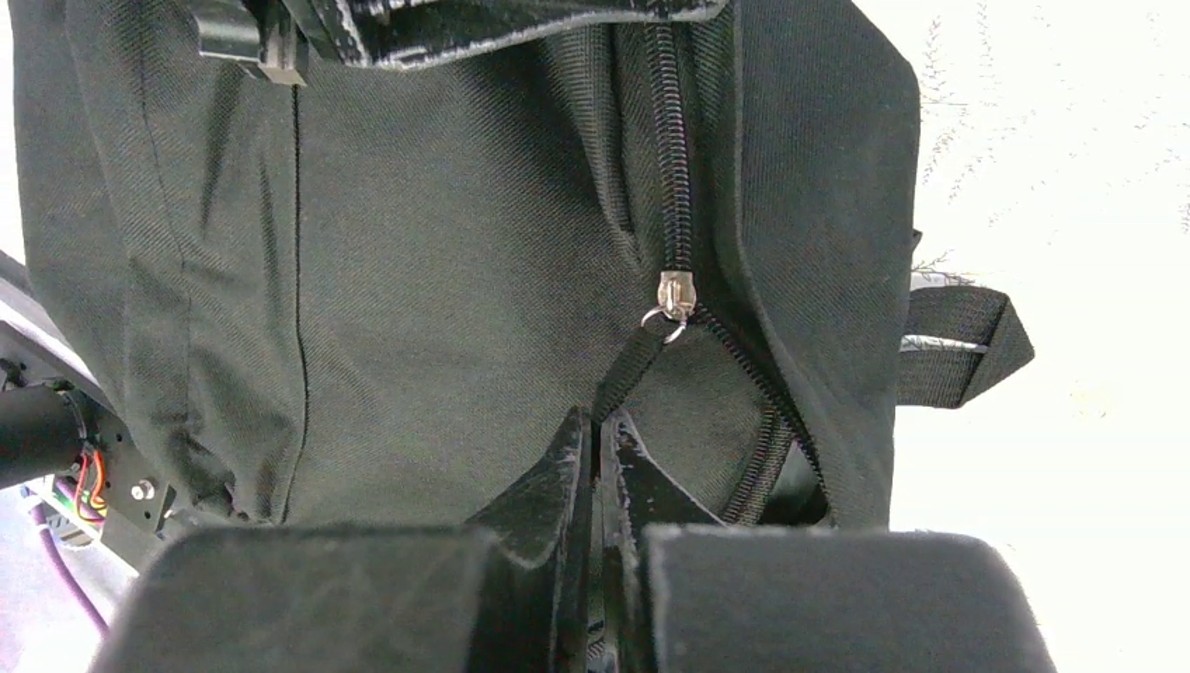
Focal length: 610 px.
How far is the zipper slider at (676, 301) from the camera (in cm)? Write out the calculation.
Real size ≈ 1.2 cm
Edges: (676, 271), (676, 320)
Size in pixels = 320 - 271 = 49 px
Depth = focal length * real size / size in pixels = 610 * 1.2 / 49 = 14.9 cm
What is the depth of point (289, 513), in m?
0.237
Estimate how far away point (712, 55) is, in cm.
14.7
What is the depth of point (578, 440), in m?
0.115
